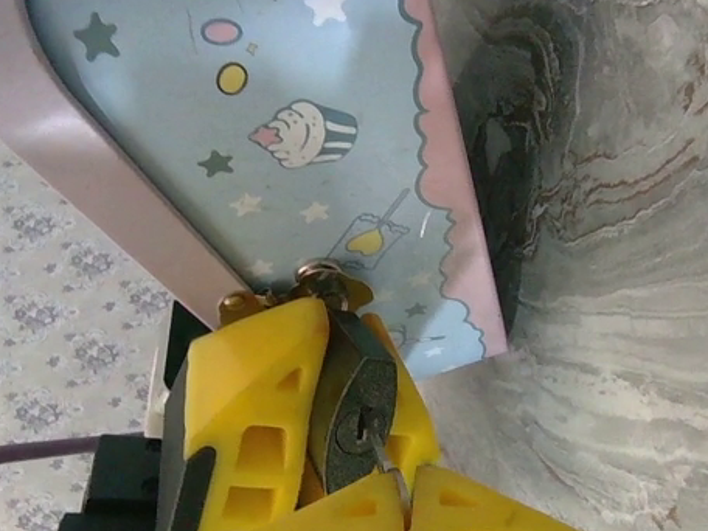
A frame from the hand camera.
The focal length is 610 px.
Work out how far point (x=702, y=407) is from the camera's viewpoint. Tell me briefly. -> 119mm from the camera.
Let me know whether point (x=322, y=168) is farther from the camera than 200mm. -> no
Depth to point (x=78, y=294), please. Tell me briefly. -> Approximately 752mm.
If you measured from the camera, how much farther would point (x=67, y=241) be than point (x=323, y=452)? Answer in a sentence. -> It's 644mm farther away.
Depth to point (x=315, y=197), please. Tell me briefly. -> 127mm or so.
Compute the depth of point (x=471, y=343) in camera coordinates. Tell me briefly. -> Approximately 185mm.
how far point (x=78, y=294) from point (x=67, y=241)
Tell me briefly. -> Roughly 70mm in a straight line.
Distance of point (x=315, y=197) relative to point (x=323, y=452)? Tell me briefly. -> Best guess: 54mm.
